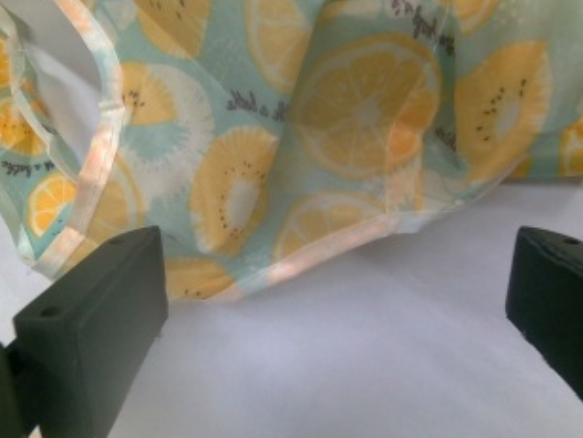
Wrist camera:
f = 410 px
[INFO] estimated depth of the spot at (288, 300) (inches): 6.8
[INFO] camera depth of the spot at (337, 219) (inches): 5.5
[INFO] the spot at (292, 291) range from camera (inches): 6.8
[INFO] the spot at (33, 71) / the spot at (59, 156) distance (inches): 2.2
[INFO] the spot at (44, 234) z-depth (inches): 7.6
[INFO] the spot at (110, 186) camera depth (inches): 5.0
